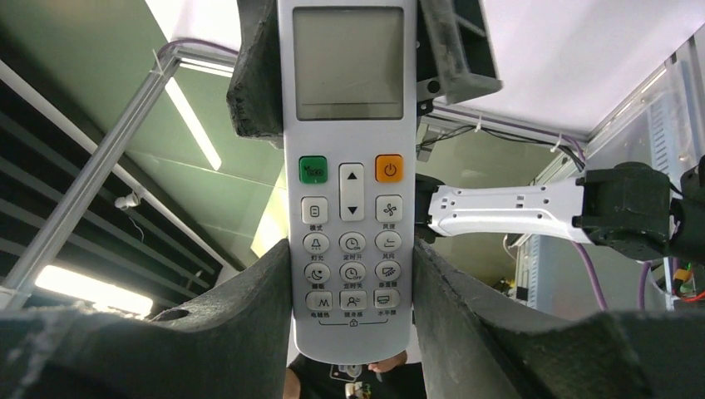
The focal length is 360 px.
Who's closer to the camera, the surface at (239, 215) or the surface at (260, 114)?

The surface at (260, 114)

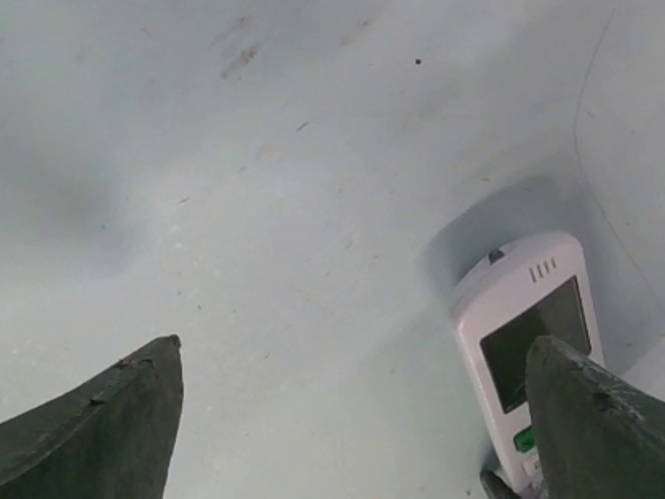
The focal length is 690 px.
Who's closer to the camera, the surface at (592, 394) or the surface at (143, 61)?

The surface at (592, 394)

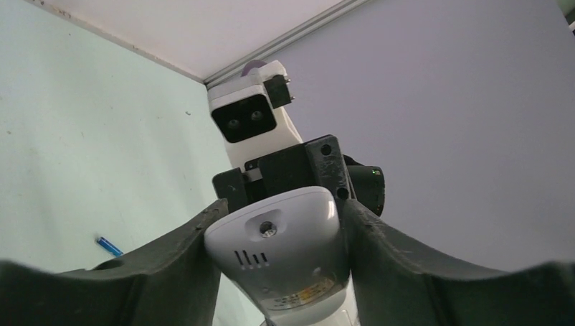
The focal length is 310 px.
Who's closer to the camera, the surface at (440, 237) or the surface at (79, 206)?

The surface at (79, 206)

